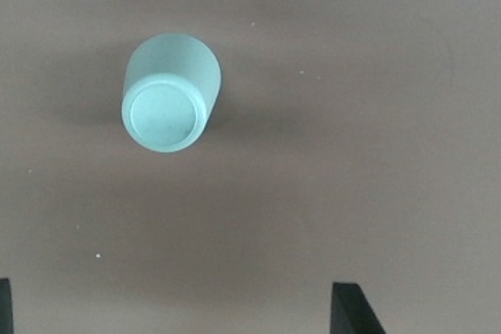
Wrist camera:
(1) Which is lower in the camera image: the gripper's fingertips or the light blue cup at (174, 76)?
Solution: The gripper's fingertips.
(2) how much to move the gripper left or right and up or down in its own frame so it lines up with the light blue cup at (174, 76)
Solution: 0.012 m left; 0.052 m up.
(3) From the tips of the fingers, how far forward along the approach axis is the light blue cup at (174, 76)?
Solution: 0.191 m.
